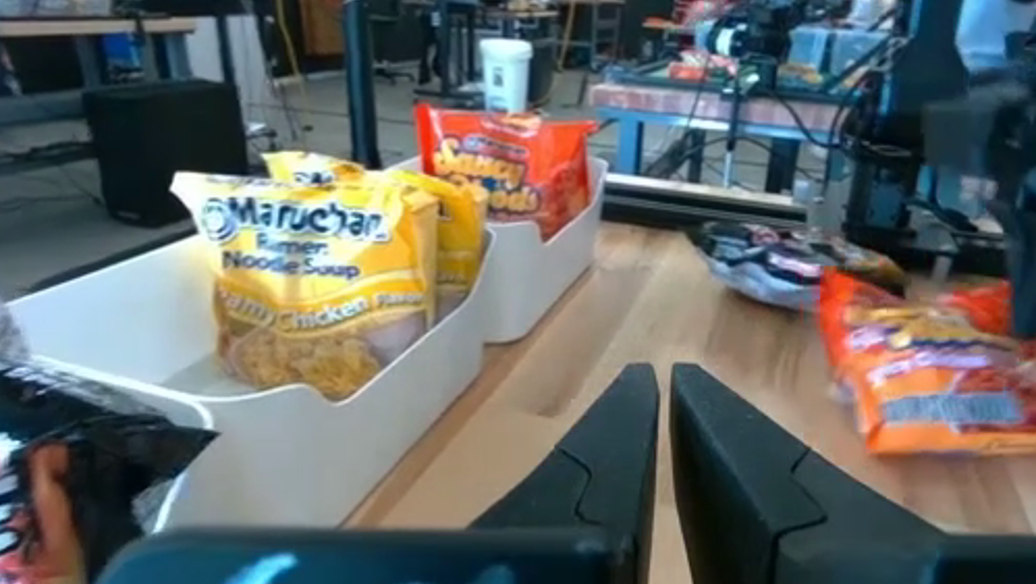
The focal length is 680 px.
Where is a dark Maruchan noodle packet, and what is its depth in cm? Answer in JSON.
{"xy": [762, 260], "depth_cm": 46.6}
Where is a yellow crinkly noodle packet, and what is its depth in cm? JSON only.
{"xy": [324, 246], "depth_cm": 31.4}
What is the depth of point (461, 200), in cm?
34.3
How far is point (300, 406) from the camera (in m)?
0.227
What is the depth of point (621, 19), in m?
5.208
